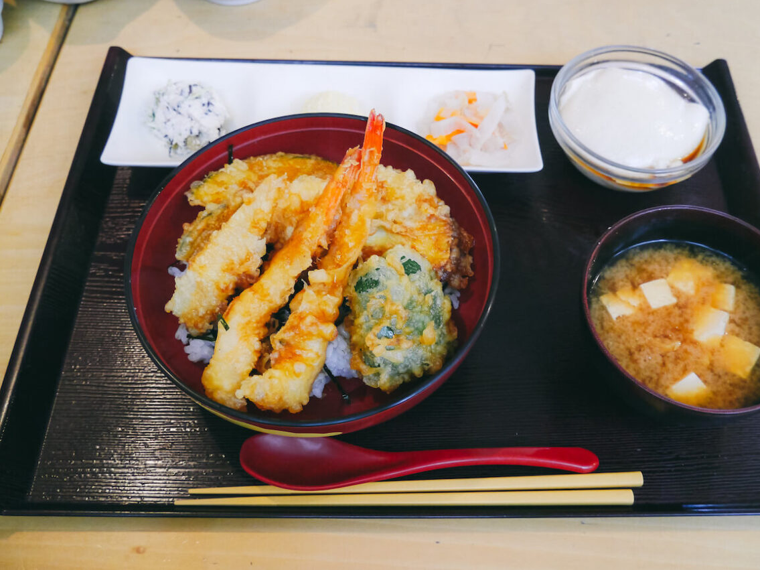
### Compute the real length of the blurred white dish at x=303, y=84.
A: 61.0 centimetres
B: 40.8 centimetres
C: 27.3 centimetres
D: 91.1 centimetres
C

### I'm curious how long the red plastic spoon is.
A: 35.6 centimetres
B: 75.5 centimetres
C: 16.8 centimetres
C

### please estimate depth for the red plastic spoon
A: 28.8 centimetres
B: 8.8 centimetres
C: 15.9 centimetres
A

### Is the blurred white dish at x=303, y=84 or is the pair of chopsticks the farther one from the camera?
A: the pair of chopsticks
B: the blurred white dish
B

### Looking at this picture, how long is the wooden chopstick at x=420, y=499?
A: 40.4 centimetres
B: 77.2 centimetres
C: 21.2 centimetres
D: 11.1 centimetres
C

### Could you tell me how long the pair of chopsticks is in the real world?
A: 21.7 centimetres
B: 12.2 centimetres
A

